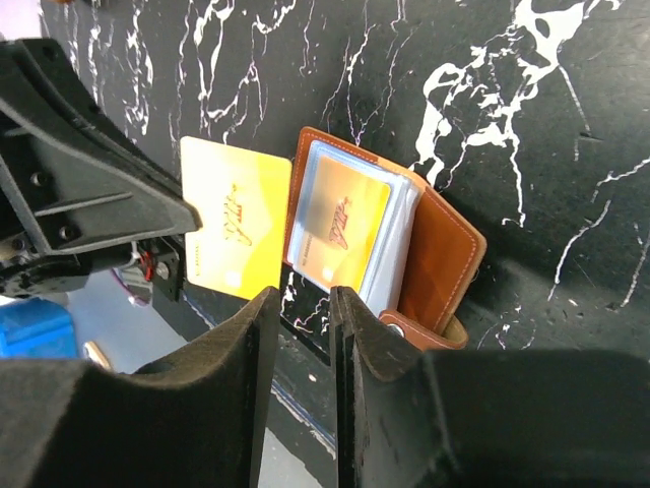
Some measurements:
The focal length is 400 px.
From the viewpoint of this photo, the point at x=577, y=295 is 18.8 cm away.
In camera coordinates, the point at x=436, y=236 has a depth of 20.1 cm.
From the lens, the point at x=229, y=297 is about 38.4 cm away.
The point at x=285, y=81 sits 27.2 cm from the camera.
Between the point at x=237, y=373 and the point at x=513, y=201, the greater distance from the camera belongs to the point at x=513, y=201.
